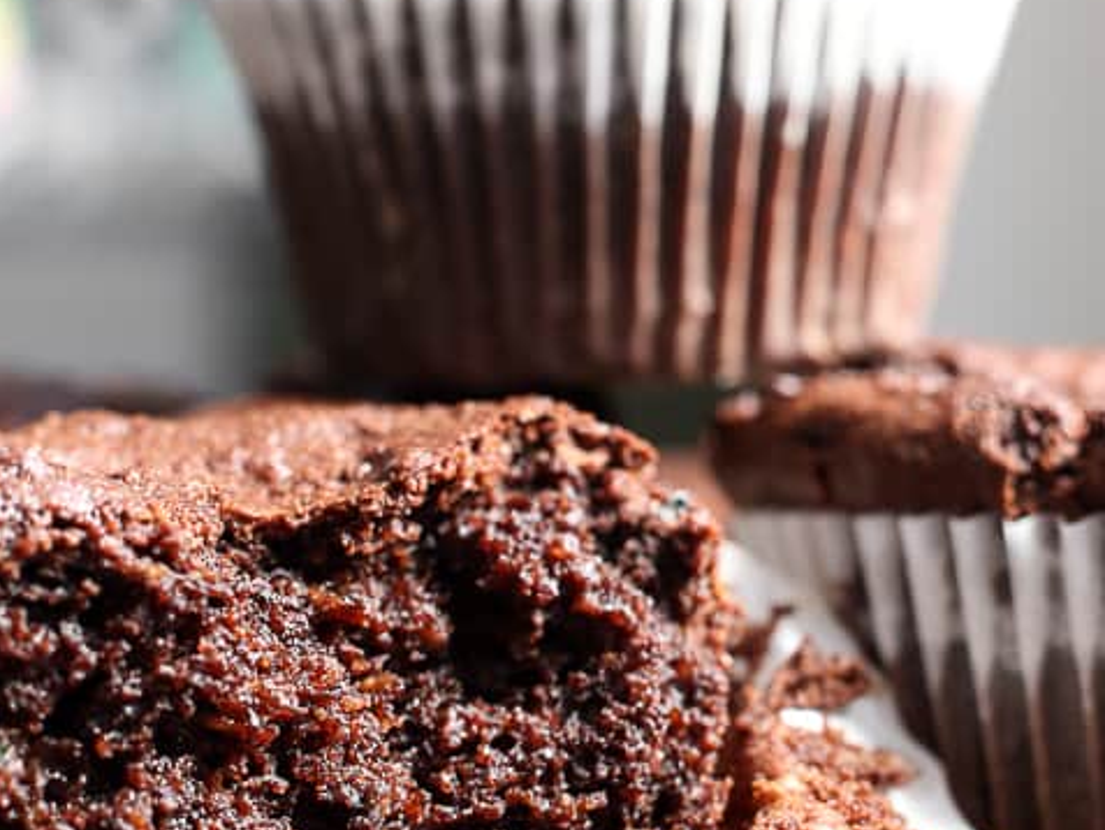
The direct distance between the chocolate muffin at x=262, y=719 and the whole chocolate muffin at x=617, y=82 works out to 7.6 centimeters.
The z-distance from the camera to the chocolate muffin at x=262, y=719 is 23.7 centimeters.
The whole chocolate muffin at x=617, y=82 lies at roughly 28.4 centimeters from the camera.
